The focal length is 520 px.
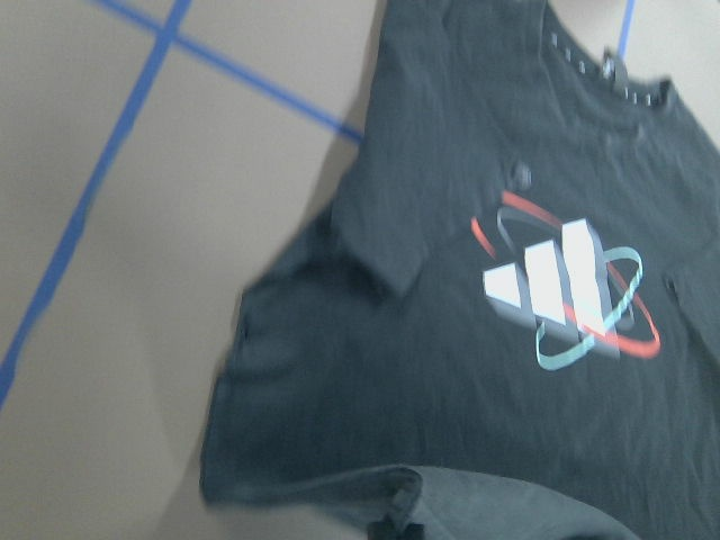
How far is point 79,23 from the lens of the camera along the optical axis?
0.346m

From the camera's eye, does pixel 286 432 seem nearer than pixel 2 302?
No

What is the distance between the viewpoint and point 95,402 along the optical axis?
324mm

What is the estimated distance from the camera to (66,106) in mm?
337

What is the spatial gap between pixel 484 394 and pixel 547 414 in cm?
6.9

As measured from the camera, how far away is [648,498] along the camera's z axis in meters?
0.492

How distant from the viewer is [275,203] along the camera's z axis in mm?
386

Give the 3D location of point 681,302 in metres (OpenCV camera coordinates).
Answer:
(0.333, 0.030, 0.543)

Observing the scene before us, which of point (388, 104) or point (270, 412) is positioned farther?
point (388, 104)

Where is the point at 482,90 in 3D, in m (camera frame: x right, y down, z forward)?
(0.110, -0.165, 0.473)

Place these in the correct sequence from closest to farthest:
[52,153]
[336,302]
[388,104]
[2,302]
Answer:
[2,302]
[52,153]
[336,302]
[388,104]

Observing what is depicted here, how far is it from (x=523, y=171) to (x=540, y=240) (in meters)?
0.065

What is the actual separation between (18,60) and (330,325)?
0.876 feet

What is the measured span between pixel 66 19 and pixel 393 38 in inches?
9.57

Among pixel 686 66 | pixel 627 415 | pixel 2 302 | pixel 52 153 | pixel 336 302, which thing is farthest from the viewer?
pixel 686 66

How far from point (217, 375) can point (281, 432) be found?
0.059 meters

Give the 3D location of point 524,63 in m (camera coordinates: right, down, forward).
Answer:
(0.156, -0.199, 0.497)

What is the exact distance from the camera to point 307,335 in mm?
380

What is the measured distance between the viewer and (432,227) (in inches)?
17.09

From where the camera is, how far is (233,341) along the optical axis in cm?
36.2

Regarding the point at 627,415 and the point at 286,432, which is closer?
the point at 286,432

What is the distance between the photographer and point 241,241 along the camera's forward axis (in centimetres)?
37.3

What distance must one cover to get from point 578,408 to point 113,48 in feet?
1.539
